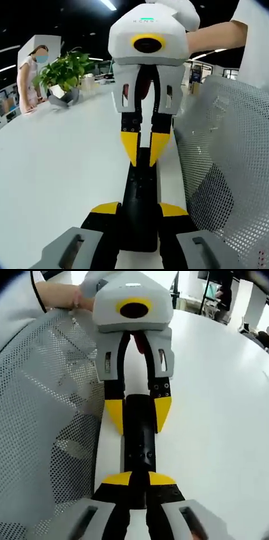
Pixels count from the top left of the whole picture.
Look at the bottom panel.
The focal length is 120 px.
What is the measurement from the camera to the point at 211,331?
13.73 inches

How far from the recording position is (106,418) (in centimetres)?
16.5

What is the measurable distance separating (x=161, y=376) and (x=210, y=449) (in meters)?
0.127

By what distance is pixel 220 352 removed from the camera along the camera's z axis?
0.264m

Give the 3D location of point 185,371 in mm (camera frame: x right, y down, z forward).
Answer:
(101, -69, 212)

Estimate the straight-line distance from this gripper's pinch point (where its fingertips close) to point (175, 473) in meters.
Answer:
0.044

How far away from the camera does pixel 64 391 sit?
181 mm

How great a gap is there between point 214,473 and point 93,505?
0.165 meters

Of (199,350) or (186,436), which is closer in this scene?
(186,436)

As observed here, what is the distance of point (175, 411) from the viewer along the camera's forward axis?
0.171m

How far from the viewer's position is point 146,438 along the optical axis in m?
0.136

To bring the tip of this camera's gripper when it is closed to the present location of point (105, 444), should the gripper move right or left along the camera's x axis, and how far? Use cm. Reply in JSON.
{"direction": "left", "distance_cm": 5.5}

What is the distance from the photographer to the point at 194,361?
23.1 centimetres

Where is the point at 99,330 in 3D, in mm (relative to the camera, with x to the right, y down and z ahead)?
(-38, -84, 107)

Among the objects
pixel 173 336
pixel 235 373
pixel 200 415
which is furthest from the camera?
pixel 173 336

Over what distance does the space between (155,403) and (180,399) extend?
0.233ft

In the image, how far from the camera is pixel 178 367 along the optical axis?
0.219 meters

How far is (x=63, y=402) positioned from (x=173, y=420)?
0.177m

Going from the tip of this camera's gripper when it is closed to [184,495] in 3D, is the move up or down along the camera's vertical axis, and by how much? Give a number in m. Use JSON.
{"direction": "down", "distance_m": 0.051}

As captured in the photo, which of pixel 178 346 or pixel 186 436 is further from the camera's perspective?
pixel 178 346

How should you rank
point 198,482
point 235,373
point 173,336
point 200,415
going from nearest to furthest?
point 198,482
point 200,415
point 235,373
point 173,336

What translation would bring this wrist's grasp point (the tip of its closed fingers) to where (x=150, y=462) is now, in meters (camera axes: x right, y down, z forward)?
(0.003, 0.000, 0.001)

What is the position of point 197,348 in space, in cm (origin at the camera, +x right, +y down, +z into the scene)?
(16.8, -15.8, 26.0)

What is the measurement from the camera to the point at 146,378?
0.200 metres

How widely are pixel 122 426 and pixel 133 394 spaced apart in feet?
0.166

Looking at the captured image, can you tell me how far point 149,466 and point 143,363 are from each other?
0.591 ft

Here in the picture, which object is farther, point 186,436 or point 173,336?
point 173,336
